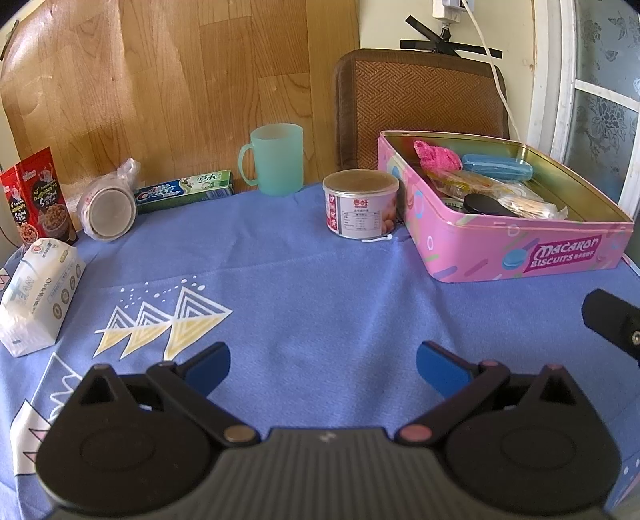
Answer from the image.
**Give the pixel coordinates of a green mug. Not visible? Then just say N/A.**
(x=274, y=159)

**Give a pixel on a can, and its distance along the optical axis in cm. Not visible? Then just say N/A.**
(x=361, y=204), 28.9 cm

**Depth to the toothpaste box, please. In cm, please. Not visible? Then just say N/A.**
The camera is 42.7 cm from the toothpaste box.

